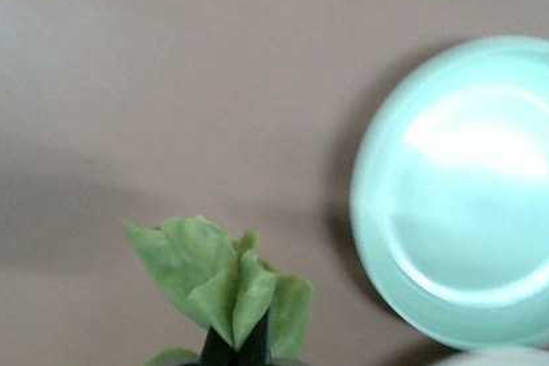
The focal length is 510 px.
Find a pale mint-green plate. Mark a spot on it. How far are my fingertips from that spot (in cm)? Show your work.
Where the fingertips would meet: pixel (241, 352), depth ~ 16.4 cm
Pale mint-green plate: pixel (503, 179), depth ~ 34.0 cm
Forward = object depth - fingertip depth = 34.0 - 16.4 = 17.6 cm
Right of the fingertips ~ 16.3 cm
Down from the fingertips ~ -4.9 cm
Distance = sqrt(forward**2 + right**2 + down**2) = sqrt(17.6**2 + 16.3**2 + (-4.9)**2) = 24.5 cm
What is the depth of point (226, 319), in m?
0.147
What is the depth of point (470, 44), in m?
0.332
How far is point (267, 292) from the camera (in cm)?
15.4
